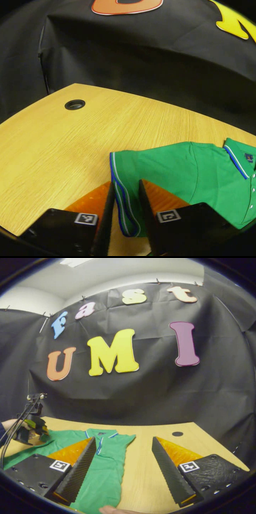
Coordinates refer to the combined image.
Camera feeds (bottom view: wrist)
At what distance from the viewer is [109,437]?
470 millimetres

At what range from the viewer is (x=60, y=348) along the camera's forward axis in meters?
0.830

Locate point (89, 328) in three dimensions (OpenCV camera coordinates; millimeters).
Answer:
(-294, -512, 756)

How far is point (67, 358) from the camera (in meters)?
0.795

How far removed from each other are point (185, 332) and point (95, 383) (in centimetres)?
67.6

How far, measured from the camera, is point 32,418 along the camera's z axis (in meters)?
0.307

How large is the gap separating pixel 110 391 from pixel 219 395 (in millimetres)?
662

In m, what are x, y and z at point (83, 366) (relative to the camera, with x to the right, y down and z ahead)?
(-0.317, -0.155, 0.758)

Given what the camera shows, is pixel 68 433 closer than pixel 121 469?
No

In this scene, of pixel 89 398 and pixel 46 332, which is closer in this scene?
pixel 89 398

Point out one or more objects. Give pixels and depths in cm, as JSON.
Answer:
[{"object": "bare table", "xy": [145, 471], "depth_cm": 23.3}]

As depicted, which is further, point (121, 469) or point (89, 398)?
point (89, 398)

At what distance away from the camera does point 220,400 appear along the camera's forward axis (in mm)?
488

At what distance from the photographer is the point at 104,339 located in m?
0.715

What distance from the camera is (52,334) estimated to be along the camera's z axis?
87.7cm

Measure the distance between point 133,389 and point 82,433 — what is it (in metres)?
0.400

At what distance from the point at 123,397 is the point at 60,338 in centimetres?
87.7

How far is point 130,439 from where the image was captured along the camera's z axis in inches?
17.24
